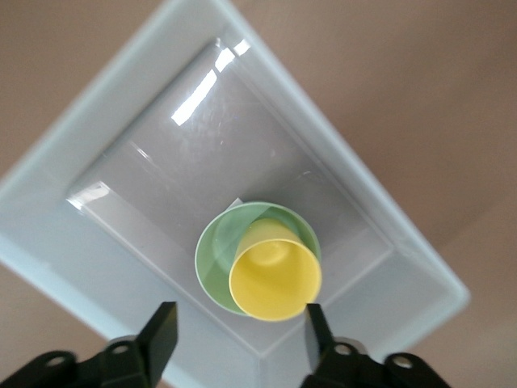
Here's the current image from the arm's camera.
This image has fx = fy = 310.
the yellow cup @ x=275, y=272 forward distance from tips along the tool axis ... 6.4 inches
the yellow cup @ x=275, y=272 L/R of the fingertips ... Right
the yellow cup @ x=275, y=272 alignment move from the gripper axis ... 1.0 inches right, then 1.2 inches down
